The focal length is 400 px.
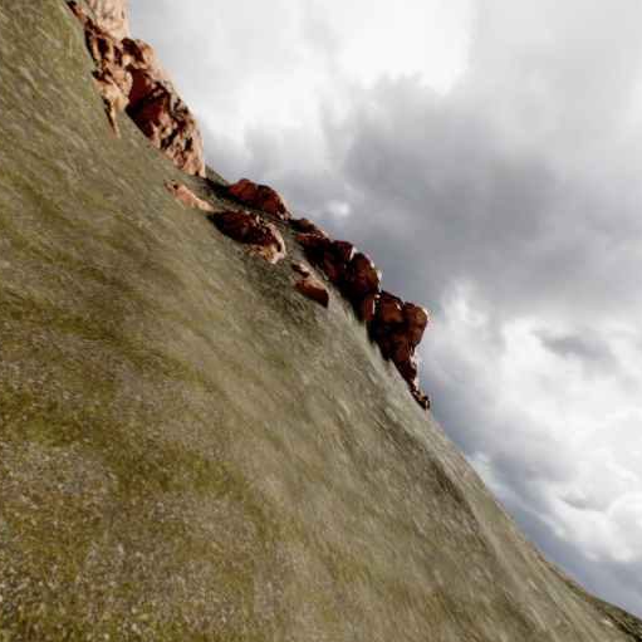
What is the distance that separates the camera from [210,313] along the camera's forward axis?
16.2 metres

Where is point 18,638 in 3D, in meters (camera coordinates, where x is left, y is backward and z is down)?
(3.07, -4.29, 3.24)

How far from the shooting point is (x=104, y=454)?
21.9 ft

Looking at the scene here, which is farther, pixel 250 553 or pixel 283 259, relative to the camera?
pixel 283 259

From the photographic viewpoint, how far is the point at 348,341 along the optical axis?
29.9 meters

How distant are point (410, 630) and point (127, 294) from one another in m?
12.8

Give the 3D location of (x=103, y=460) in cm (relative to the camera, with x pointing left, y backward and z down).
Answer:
(341, -657, 221)

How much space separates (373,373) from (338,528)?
17933 mm

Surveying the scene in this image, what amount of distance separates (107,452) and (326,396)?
1463 cm

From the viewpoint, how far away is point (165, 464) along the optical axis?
292 inches

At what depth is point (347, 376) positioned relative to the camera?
25570mm

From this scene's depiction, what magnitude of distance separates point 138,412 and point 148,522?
2.28 metres

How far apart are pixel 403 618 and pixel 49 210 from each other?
1638 cm

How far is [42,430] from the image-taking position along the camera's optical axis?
243 inches

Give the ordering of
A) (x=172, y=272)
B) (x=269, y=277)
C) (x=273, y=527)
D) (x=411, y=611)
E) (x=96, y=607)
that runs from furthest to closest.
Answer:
(x=269, y=277) > (x=172, y=272) > (x=411, y=611) > (x=273, y=527) > (x=96, y=607)

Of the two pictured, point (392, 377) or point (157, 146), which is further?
point (392, 377)

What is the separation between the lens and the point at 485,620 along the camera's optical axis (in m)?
16.2

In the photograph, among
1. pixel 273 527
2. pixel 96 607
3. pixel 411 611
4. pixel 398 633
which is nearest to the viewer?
pixel 96 607

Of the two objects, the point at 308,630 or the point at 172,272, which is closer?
the point at 308,630

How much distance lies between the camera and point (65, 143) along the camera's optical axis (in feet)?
59.6

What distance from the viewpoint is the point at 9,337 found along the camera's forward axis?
24.0 ft

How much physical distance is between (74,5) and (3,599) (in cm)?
3776

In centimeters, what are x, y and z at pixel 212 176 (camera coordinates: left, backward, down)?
(1334, -5107, -1800)
